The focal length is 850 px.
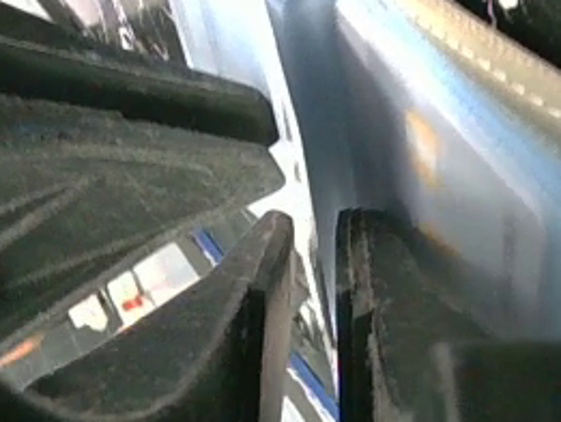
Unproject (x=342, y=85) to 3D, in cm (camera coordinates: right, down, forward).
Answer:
(1.1, -2.3, 15.1)

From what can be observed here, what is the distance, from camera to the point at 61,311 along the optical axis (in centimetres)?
17.6

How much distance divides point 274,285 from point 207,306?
22mm

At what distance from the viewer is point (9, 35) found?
0.519ft

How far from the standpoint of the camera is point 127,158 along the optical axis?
0.153m

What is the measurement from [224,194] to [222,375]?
9.3 centimetres

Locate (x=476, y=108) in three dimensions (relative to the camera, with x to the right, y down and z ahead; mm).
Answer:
(27, -14, 115)

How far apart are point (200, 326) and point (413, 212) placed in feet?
0.207

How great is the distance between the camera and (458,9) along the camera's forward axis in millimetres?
114

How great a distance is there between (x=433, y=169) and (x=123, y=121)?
0.058 m

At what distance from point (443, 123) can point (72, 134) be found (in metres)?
0.065

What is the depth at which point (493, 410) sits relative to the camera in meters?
0.034

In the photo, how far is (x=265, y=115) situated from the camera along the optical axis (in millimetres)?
176

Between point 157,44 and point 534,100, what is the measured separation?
19.9 cm

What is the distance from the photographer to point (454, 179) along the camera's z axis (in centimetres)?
12.6

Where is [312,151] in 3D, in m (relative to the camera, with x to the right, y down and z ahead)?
(0.007, -0.012, 0.167)

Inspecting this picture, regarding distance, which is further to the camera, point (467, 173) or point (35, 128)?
point (35, 128)

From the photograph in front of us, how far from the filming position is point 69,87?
0.165 m

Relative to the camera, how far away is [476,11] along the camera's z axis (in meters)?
0.112
